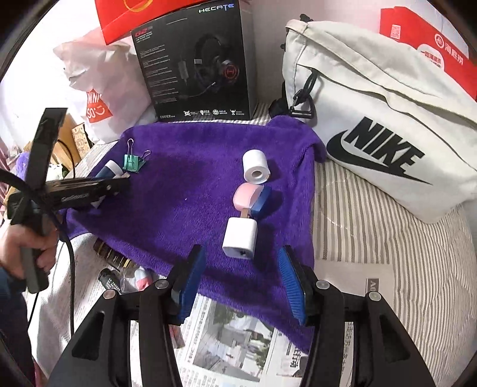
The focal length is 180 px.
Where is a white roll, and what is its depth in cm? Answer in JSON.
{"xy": [256, 165], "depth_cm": 19.6}
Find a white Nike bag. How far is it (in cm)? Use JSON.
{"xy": [387, 134], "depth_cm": 13.7}
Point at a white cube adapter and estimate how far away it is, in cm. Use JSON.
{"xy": [239, 238], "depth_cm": 14.9}
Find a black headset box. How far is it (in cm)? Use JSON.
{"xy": [196, 62], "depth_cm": 23.5}
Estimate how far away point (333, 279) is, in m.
0.14
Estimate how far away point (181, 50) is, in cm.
21.6
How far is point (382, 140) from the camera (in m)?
0.15
